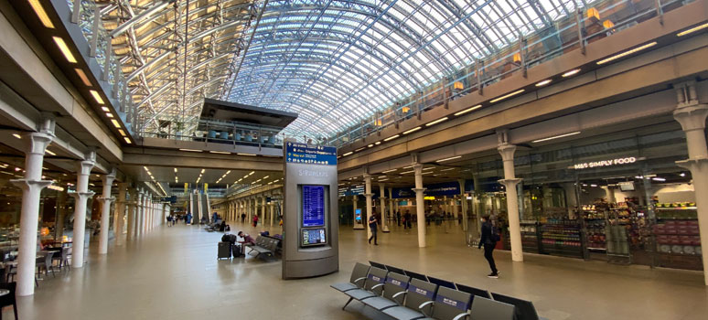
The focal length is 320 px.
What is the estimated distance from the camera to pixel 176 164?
58.6 feet

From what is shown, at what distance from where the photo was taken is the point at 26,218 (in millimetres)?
8141

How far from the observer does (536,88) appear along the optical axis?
9789 mm

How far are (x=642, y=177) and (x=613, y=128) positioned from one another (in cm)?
198

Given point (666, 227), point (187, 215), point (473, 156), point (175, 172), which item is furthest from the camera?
point (187, 215)

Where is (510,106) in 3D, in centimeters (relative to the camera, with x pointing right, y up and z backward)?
(528, 180, -1087)

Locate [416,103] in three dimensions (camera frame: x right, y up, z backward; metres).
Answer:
(2.72, 2.44, -14.02)

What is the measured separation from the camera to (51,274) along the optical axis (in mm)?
10781

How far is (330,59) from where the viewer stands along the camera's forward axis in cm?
3706

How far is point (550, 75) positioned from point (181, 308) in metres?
10.6

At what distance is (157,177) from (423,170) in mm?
21756

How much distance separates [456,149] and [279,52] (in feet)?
86.1

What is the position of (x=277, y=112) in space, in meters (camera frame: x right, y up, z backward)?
(-5.46, 3.43, -23.05)

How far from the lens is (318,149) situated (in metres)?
10.4

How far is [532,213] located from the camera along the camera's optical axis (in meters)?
13.8

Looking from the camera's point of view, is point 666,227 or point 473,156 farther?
point 473,156

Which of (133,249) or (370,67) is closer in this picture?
(133,249)

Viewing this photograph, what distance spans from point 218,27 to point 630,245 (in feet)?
74.2

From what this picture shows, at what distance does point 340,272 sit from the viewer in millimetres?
9961

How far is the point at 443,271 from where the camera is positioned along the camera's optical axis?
9.96 m

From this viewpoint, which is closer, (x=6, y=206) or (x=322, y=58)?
(x=6, y=206)

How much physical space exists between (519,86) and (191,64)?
2728 cm

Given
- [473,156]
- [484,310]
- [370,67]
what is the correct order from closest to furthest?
[484,310] < [473,156] < [370,67]
